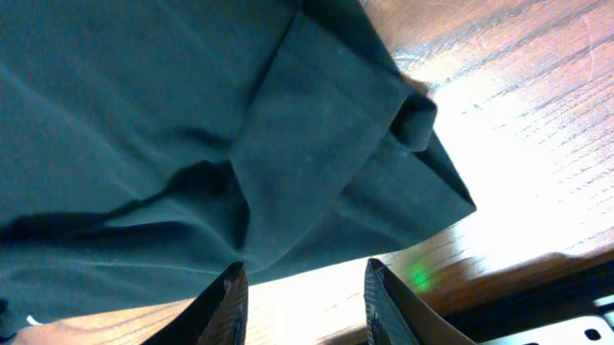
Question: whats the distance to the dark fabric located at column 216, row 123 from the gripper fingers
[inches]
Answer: Approx. 4.8in.

